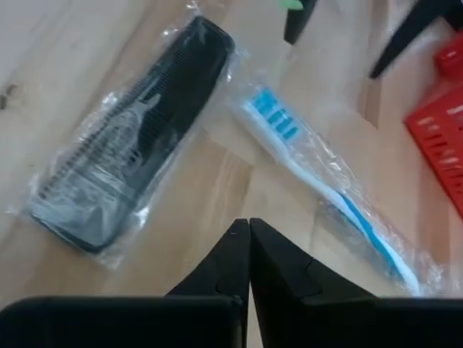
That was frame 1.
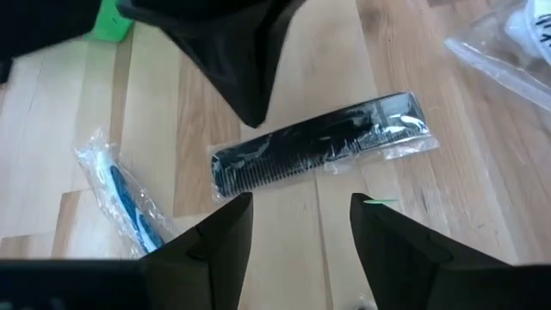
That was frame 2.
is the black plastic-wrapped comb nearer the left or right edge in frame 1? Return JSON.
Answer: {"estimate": "left"}
